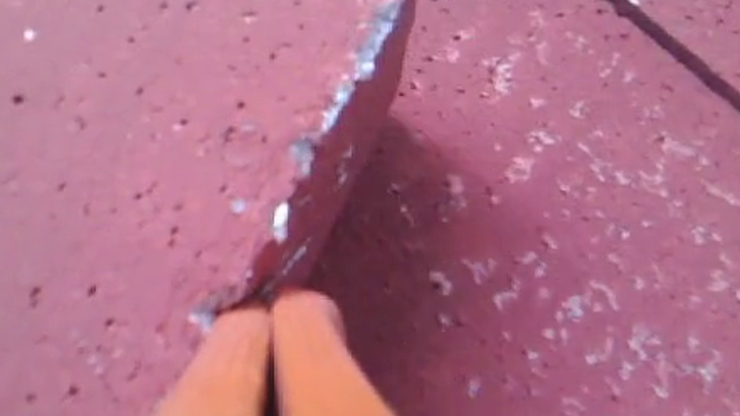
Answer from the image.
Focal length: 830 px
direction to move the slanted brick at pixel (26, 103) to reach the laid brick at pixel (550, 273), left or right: right
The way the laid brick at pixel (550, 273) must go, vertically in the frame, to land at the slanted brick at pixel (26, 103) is up.
